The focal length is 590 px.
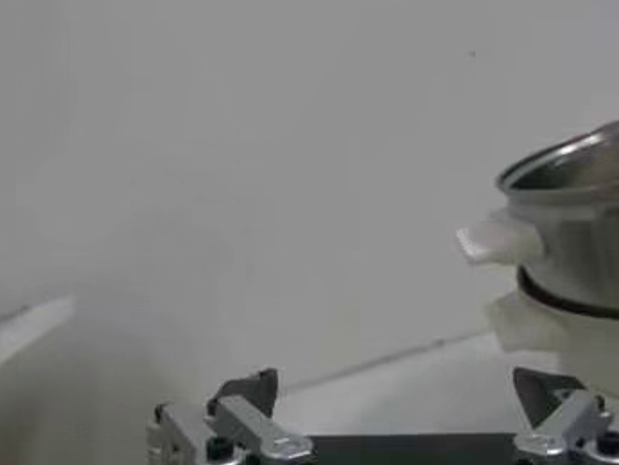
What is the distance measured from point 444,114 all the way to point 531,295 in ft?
1.175

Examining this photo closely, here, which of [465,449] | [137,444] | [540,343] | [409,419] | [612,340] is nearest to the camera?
[465,449]

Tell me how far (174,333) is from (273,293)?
132 mm

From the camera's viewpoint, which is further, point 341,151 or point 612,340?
point 341,151

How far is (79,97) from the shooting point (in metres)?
0.697

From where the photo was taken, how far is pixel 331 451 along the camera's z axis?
0.171 meters

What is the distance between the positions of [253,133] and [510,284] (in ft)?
1.159

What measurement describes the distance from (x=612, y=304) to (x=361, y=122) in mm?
429

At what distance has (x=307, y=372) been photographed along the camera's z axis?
2.418 feet

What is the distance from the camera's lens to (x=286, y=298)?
0.722 m

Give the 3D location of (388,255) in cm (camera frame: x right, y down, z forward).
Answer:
(9.6, 2.8, 70.2)

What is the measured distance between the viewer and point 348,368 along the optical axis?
73.2 cm

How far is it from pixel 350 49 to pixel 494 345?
372 millimetres

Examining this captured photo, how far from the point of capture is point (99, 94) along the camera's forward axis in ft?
2.279

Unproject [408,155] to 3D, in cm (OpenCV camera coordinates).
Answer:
(11.6, -8.9, 67.9)

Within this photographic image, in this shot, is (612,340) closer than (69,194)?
Yes

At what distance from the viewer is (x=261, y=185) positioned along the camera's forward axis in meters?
0.699

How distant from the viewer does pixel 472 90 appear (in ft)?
2.163

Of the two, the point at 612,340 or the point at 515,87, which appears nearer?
the point at 612,340

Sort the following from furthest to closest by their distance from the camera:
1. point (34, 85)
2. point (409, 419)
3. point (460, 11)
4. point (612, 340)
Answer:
point (34, 85)
point (460, 11)
point (409, 419)
point (612, 340)

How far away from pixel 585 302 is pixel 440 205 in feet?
1.263

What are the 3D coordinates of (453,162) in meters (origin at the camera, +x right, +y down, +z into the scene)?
(0.168, -0.081, 0.676)

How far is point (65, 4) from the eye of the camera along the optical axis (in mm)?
680
